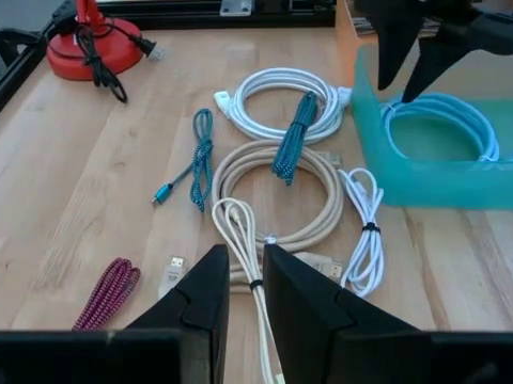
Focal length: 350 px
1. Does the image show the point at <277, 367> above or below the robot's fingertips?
Below.
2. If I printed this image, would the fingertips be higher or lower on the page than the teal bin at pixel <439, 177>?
Lower.
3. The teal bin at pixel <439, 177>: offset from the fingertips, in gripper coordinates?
17.9cm right / 2.8cm down / 17.7cm forward.
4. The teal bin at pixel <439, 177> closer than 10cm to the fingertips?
Nope.
